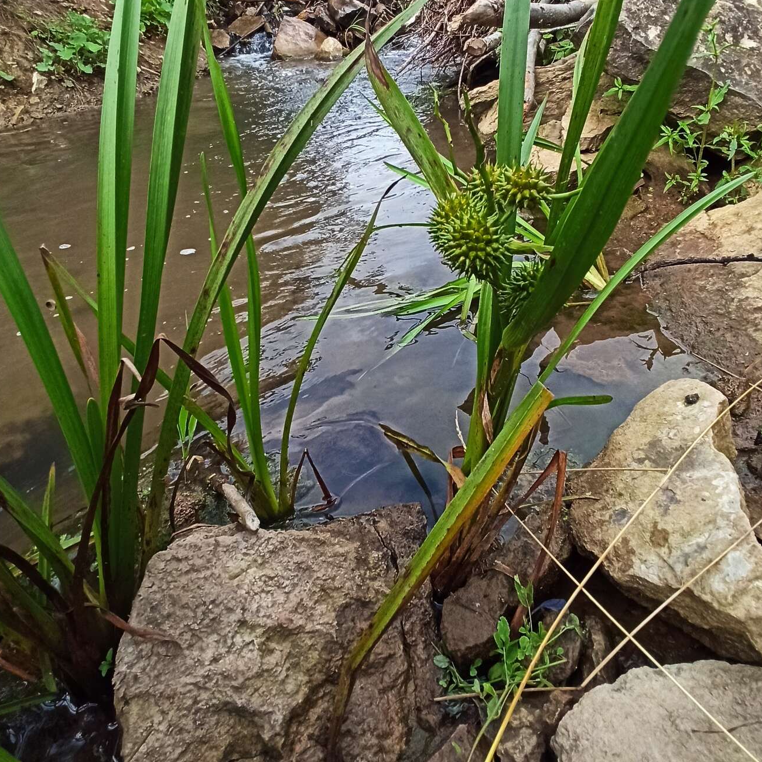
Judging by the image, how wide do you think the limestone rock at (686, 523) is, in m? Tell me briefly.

Approximately 0.116 m.

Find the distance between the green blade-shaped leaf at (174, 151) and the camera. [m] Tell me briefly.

I'd estimate 0.458 m.

